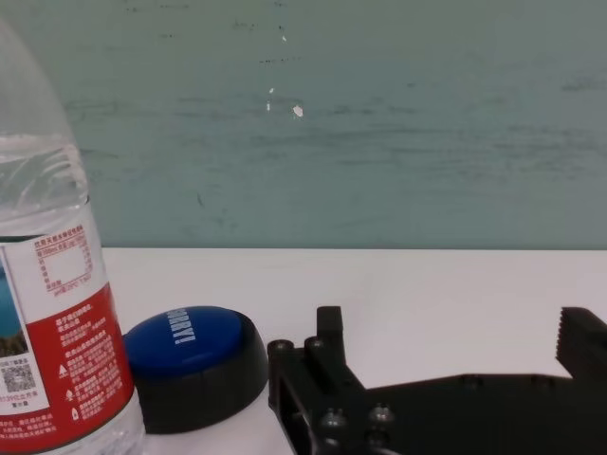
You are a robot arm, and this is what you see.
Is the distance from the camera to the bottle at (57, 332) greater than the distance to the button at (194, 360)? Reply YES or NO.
NO
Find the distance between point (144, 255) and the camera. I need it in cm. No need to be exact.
55 centimetres
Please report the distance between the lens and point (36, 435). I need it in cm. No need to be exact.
22 centimetres
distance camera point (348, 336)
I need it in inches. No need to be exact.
14 inches
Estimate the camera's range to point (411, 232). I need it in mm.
494 millimetres
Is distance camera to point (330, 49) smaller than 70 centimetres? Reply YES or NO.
YES
